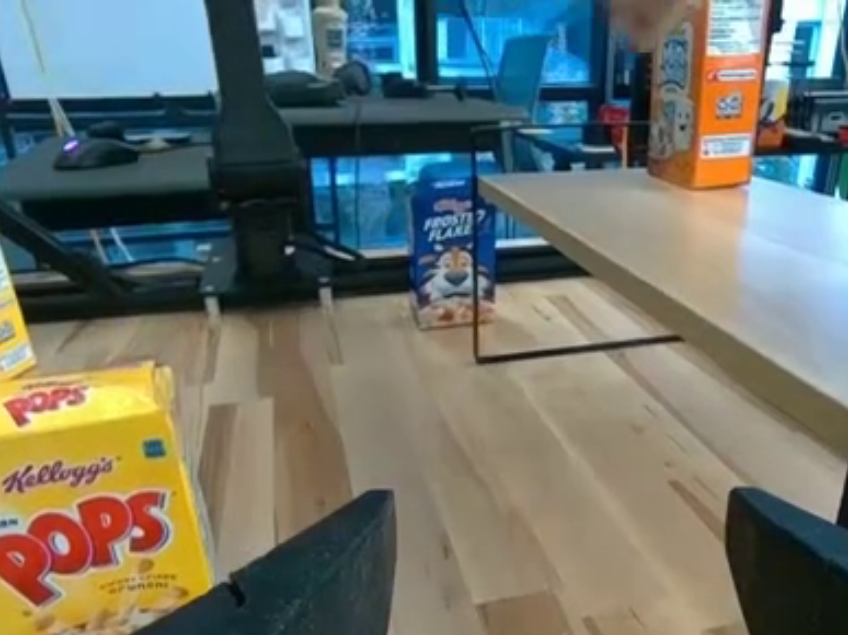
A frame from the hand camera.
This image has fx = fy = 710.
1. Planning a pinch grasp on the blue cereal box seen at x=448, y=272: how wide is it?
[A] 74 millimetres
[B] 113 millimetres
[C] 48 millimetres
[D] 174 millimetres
[A] 74 millimetres
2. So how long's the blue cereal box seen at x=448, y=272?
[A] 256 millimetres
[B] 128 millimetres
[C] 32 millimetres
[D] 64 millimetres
[B] 128 millimetres
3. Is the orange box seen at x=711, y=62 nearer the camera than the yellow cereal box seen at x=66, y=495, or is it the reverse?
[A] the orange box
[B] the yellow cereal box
[B] the yellow cereal box
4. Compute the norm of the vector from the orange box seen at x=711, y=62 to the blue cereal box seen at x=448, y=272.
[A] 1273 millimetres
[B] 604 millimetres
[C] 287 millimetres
[C] 287 millimetres
